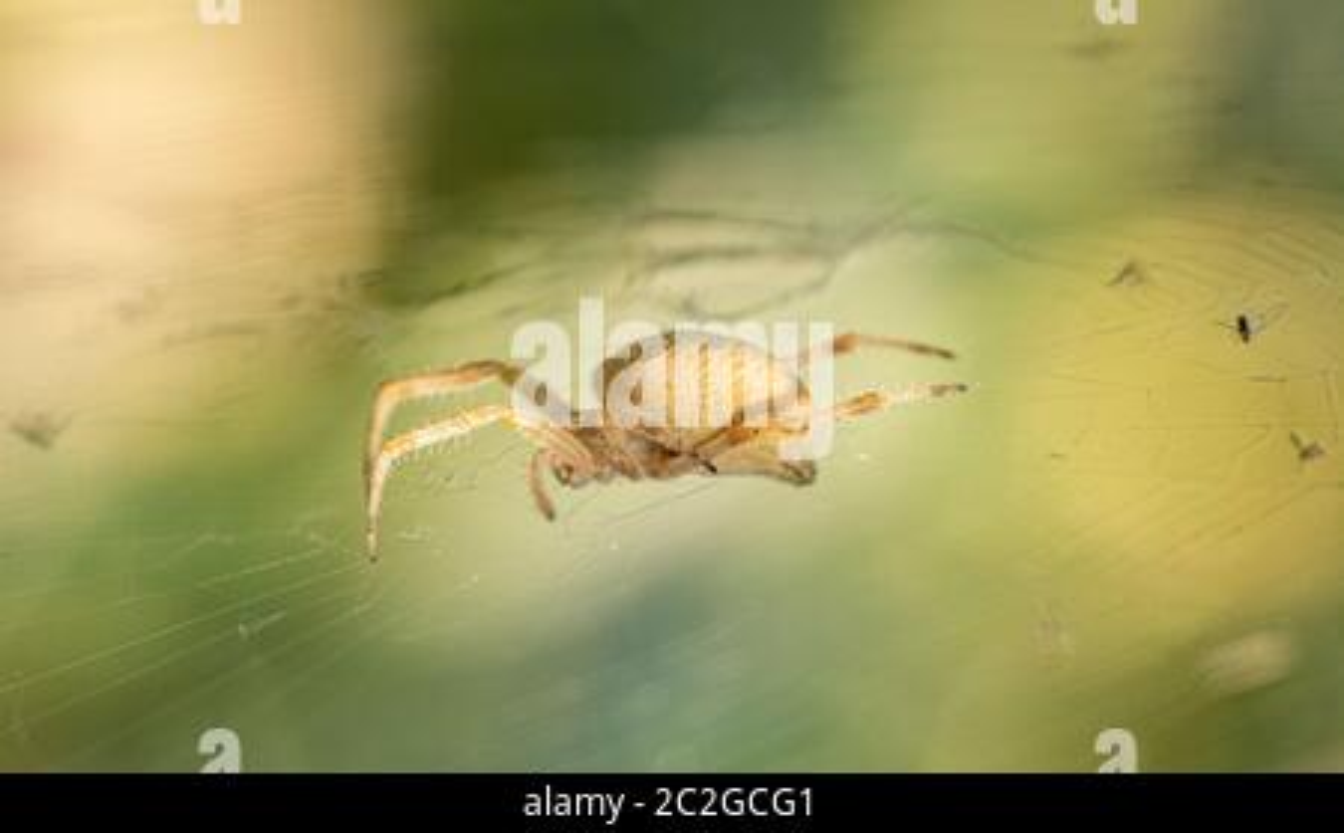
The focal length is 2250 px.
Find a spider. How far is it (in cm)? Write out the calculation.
Pixel: (640, 440)
Endpoints: (365, 452), (963, 386)
Size in the image = √((963 - 365)² + (452 - 386)²) = 602 px
Real size ≈ 3.0 cm
Distance = focal length × real size / size in the image = 2250 × 3.0 / 602 = 11.2 cm
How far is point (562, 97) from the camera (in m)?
0.113
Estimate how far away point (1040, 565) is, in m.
0.115
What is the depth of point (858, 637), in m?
0.114
